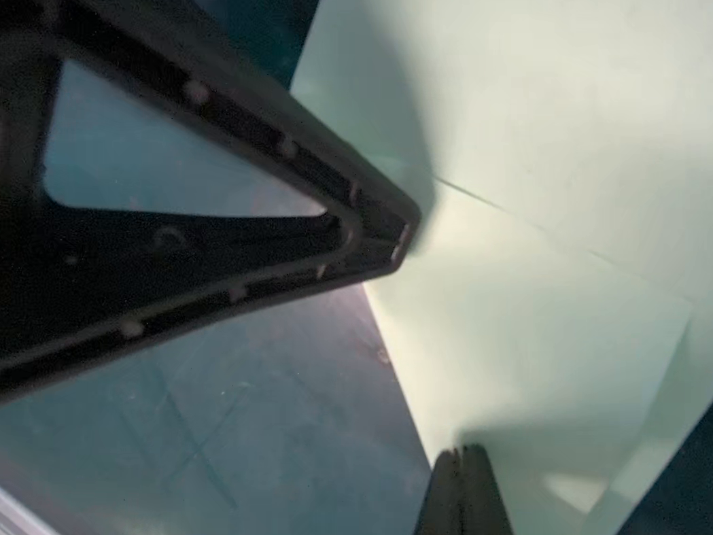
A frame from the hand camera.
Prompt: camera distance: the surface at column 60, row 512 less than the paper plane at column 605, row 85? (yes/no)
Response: No.

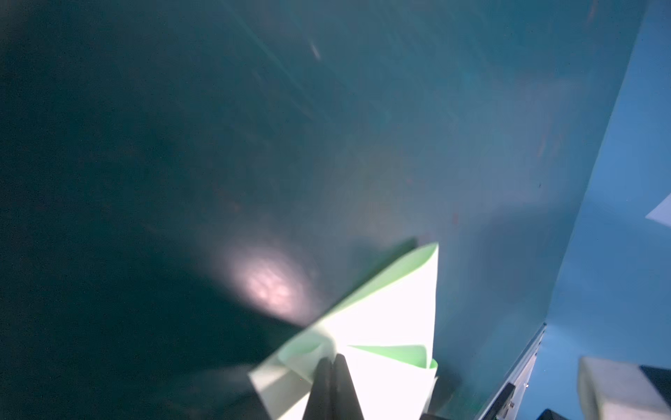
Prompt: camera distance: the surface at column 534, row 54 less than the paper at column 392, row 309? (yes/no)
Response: No.

